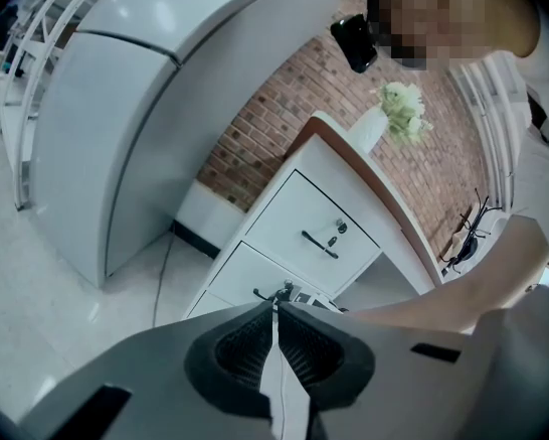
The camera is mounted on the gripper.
How far back from the lens is the spot at pixel (339, 217)? -> Roughly 310 millimeters.
How far are the spot at pixel (272, 208) and the spot at pixel (183, 203) from each other? -> Roughly 689 millimeters.
Checking: how far is the spot at pixel (256, 105) from the spot at pixel (204, 244)? -> Roughly 807 millimeters.
Depth ordering question: the spot at pixel (174, 250) in front of the spot at pixel (272, 208) relative to the camera? Return a boolean. -> False
The spot at pixel (183, 203) is how far from the camera? -> Roughly 773 millimeters.
